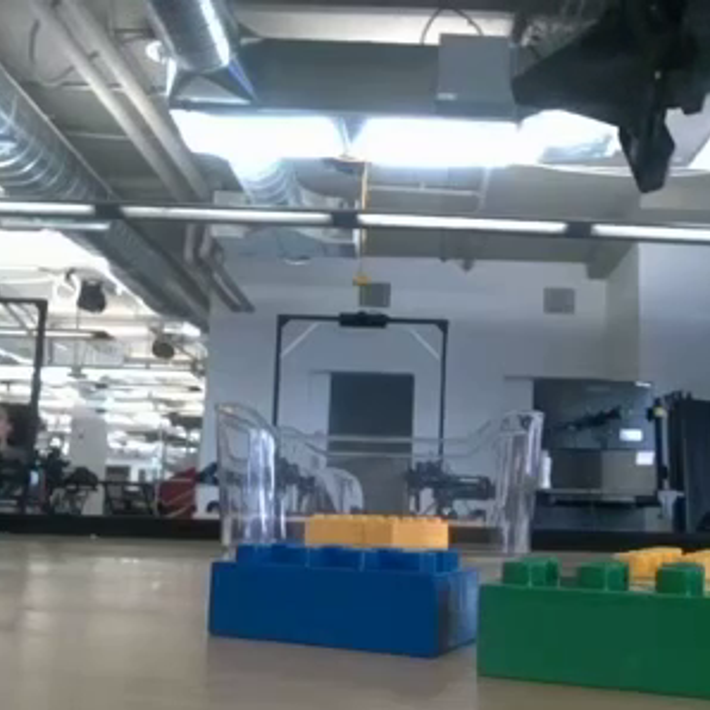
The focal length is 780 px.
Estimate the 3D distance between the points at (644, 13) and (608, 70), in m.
0.033
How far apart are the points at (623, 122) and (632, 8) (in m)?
0.061
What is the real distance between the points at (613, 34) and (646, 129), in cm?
7.5
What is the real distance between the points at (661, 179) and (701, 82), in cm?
7.4
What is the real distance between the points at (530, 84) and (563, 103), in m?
0.022
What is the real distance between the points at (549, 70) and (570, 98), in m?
0.020
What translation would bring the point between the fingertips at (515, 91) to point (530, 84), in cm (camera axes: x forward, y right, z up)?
-0.8, 0.7, 0.1
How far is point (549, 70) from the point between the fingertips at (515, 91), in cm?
2.2
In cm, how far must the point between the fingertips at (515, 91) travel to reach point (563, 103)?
2.9
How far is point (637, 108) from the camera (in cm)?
44.3
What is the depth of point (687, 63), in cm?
44.3
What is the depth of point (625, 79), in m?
0.426
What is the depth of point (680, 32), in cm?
40.7
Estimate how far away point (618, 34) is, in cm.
43.7
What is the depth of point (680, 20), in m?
0.408
